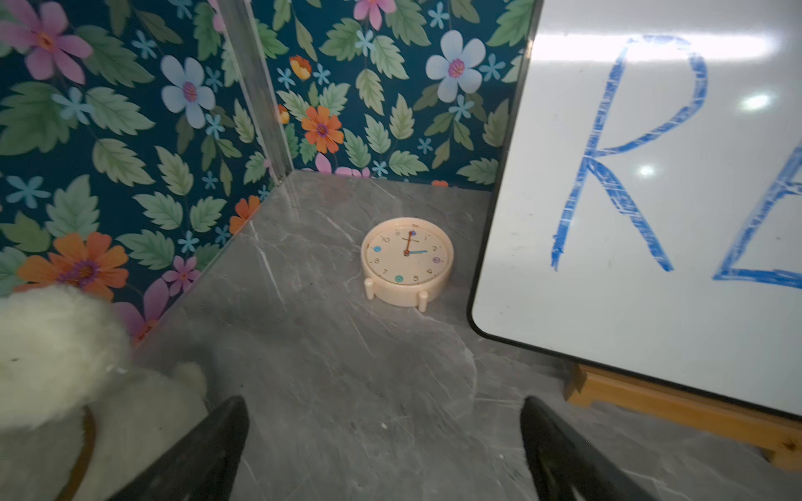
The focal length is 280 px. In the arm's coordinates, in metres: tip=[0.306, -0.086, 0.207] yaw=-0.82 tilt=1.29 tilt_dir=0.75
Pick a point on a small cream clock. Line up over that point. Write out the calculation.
Small cream clock: pixel (407, 260)
Where the gripper would land: below the picture
Error right in the picture: about 0.023 m
Error up in the picture: about 0.225 m
Picture right, in the arm's axes = (cos(yaw), sin(yaw)) = (cos(-0.82), sin(-0.82)) = (0.682, -0.731)
Picture up, in the arm's axes = (-sin(yaw), cos(yaw)) = (0.731, 0.682)
Move = error right * picture right + error up * picture up = 0.023 * (0.682, -0.731) + 0.225 * (0.731, 0.682) = (0.180, 0.137) m
Target = tip + move = (0.306, -0.086) + (0.180, 0.137) = (0.486, 0.051) m
Length of the move = sqrt(0.180^2 + 0.137^2) = 0.226 m
Lined up to begin with (within 0.02 m)? 0.226 >= 0.02, so no
